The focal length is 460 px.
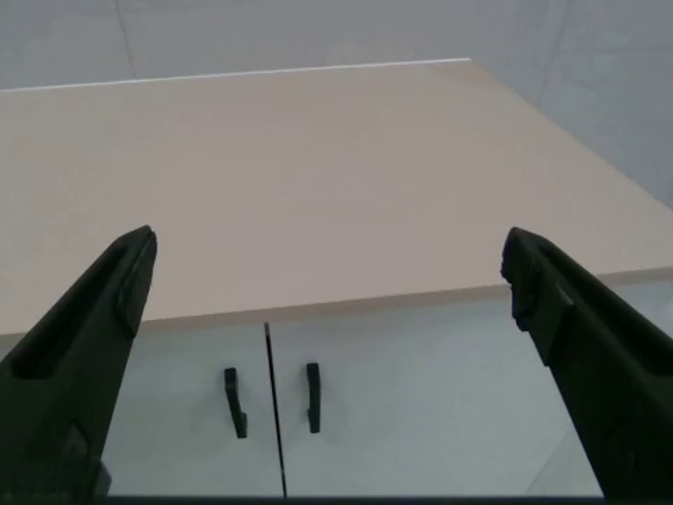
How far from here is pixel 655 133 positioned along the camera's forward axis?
1.172 metres

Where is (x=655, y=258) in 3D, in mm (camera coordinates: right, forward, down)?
(291, 444, 6)

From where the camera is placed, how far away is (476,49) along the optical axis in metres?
0.940

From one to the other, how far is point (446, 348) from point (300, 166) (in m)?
0.262

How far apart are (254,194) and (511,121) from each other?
37.6 cm

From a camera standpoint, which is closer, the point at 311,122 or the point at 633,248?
the point at 633,248

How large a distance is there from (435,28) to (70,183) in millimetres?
719

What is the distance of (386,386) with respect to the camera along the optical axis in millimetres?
507

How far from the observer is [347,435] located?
0.566 m

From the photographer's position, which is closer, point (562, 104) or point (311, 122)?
point (311, 122)

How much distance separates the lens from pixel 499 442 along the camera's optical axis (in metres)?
0.623

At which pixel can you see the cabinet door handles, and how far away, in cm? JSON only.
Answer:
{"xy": [233, 401], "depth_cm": 46.2}

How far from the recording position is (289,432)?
54.7 centimetres

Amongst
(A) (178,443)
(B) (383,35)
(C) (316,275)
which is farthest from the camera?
(B) (383,35)

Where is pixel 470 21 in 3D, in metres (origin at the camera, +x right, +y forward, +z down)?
(0.254, 0.902, -0.443)

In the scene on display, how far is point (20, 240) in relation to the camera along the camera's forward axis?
17.13 inches

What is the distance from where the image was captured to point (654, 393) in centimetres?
7.6

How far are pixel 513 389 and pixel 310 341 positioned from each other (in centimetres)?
25.6
